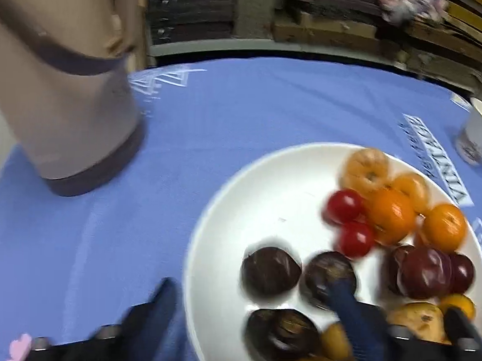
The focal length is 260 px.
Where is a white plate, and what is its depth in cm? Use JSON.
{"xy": [276, 198], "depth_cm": 22.3}
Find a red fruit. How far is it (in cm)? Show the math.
Location: (354, 241)
Endpoints: (350, 258), (361, 222)
Span in the image = √((361 - 350)² + (258 - 222)²) = 38 px
Actual span ≈ 2.9 cm
Depth = focal length · actual span / span in the image = 260 · 2.9 / 38 = 19.8 cm
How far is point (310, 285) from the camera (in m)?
0.166
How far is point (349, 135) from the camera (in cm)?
29.4
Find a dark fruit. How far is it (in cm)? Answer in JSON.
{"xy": [269, 271], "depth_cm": 16.3}
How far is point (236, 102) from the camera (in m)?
0.317
